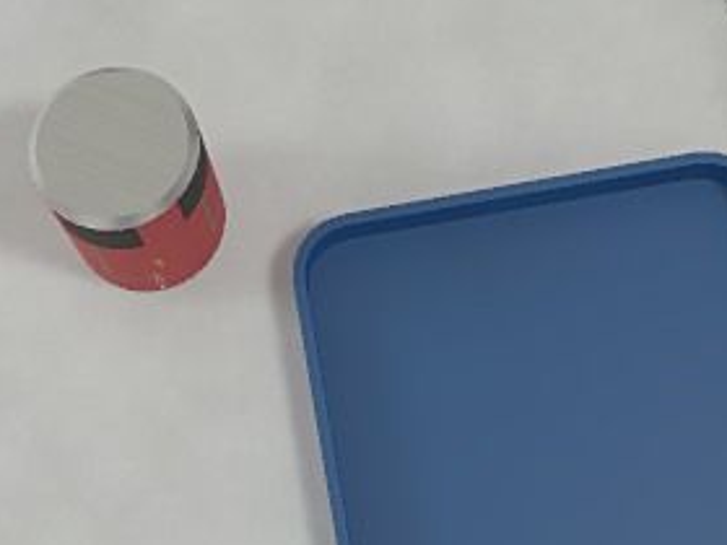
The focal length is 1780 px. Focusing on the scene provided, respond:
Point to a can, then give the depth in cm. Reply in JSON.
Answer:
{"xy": [128, 177], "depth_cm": 74.9}

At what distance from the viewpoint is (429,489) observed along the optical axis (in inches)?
32.15

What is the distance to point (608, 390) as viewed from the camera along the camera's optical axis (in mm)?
826

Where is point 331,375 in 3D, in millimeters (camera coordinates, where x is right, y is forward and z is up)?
(-15, 832, -48)

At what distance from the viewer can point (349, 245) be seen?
0.849m

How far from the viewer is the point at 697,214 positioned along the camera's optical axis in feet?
2.779

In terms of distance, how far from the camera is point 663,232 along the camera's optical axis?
2.773 feet

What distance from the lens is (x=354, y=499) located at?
81.6 centimetres

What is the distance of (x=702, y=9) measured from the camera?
2.881ft

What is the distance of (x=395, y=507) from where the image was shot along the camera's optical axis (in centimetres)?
81.5
